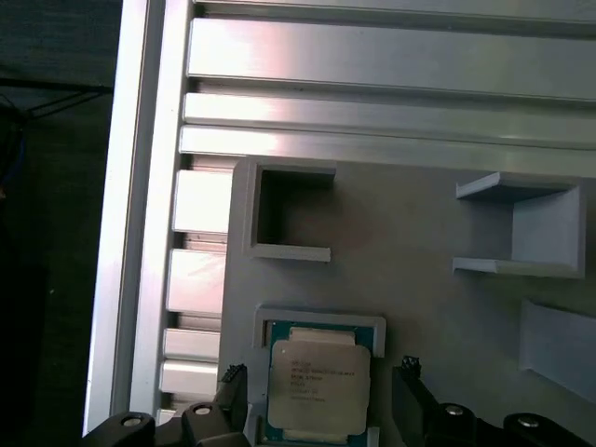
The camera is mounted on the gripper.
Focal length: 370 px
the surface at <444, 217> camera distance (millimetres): 175
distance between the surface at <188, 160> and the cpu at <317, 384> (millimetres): 125
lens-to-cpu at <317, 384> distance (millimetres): 157
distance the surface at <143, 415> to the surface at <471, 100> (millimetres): 194
